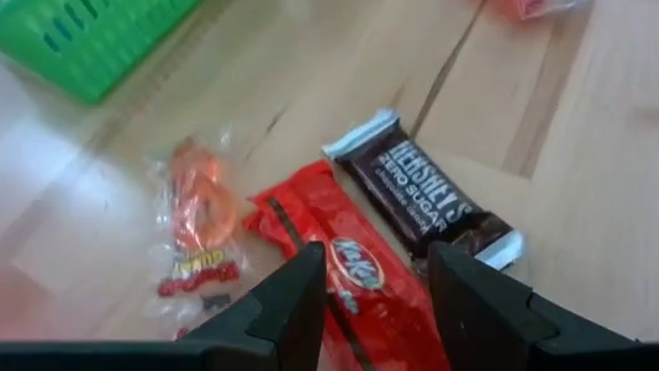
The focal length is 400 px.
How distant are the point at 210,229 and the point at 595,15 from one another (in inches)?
7.12

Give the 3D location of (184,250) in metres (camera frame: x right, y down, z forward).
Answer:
(-0.051, 0.023, 0.141)

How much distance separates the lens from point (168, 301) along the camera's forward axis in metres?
0.135

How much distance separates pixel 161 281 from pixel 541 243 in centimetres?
12.7

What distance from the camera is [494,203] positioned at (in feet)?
0.439

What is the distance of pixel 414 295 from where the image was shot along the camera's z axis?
0.115m

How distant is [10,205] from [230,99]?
0.101 m

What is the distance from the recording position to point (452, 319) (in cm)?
8.6

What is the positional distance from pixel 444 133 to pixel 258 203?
0.074m

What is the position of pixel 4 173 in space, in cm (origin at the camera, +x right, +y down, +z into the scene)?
(-14.3, -0.5, 17.8)

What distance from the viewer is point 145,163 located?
0.168m

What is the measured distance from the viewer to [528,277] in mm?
120

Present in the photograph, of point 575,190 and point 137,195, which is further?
point 137,195

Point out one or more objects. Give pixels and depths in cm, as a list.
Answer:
- red Kit Kat [357,286]: 11.5 cm

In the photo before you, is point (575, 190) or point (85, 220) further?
point (85, 220)

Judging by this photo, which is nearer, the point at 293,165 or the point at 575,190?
the point at 575,190

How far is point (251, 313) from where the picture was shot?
66mm

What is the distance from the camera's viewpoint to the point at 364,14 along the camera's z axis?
18.9 centimetres
